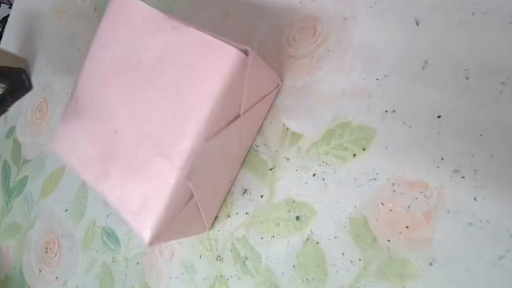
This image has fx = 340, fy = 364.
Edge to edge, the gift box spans 14.7cm.
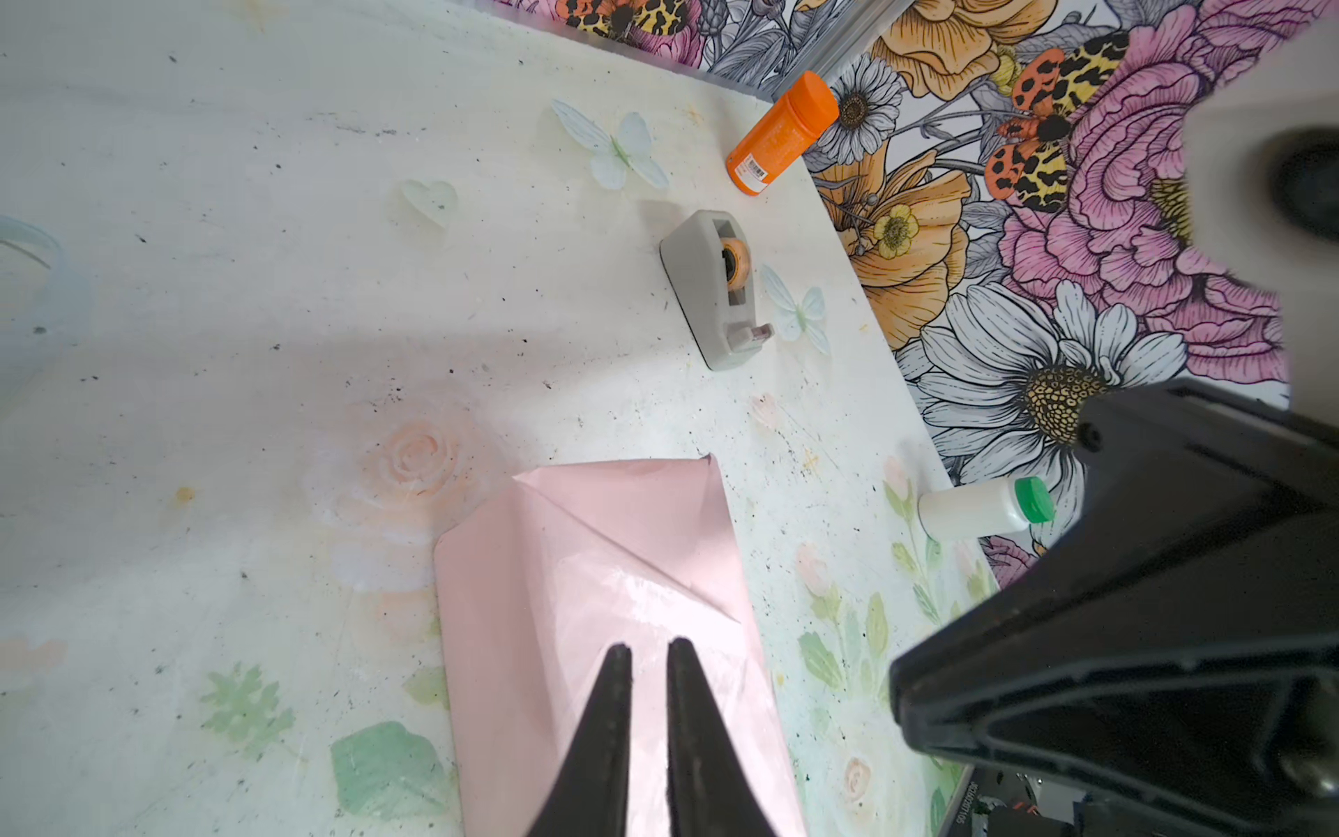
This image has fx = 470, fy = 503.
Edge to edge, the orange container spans 5.1cm.
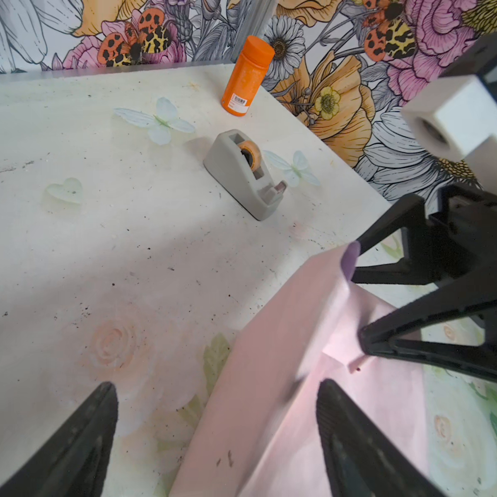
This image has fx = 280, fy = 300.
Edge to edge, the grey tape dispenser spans 6.2cm.
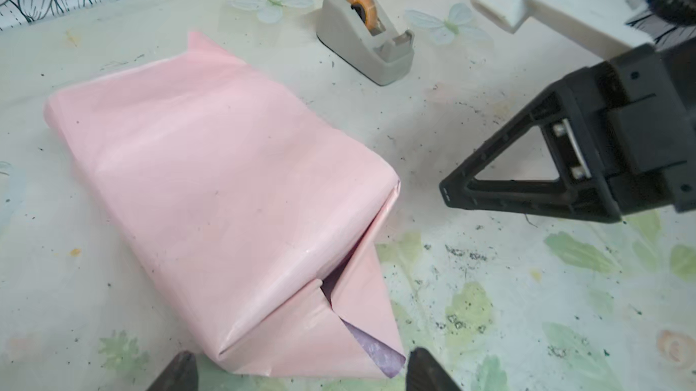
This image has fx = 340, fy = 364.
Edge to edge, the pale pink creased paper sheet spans 14.0cm.
